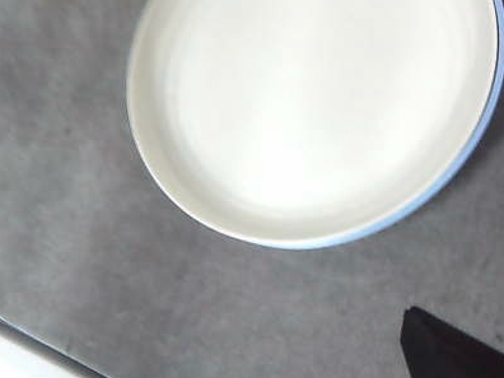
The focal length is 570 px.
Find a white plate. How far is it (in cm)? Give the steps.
Position in the image: (315, 77)
Edge pixels: (129, 67), (503, 67)
Size in the image = 503 - 129 = 374 px
Physical size: about 21.8 cm
Distance from the camera = focal length * physical size / size in the image = 570 * 21.8 / 374 = 33.2 cm
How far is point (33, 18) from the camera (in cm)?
47.7
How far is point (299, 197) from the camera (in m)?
0.32
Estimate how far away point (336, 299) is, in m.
0.31
